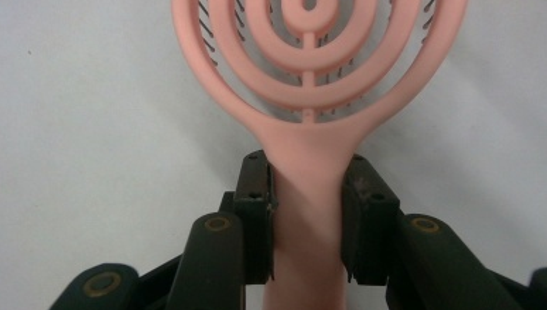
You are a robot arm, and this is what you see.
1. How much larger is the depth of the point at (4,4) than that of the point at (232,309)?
Around 3.4 inches, I think.
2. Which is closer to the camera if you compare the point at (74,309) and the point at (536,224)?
The point at (74,309) is nearer.
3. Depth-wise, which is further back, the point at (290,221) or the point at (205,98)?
The point at (205,98), by depth.
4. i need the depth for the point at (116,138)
Roughly 5.1 inches from the viewpoint.
